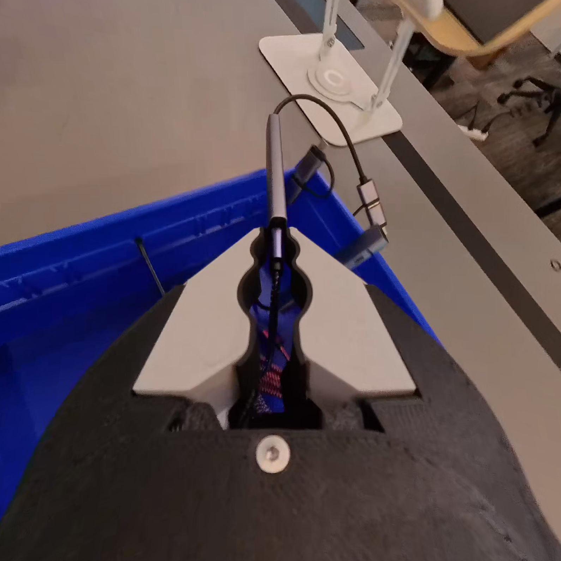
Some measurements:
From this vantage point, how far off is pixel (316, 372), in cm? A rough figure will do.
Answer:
Approximately 7 centimetres
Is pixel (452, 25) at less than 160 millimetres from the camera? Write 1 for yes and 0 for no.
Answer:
0
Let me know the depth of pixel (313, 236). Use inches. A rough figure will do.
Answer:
Approximately 10 inches
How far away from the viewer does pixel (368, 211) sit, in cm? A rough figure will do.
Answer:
Approximately 20 centimetres
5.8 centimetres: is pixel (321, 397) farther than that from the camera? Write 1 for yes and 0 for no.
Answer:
1
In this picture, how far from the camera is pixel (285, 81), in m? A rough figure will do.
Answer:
Approximately 0.40 metres
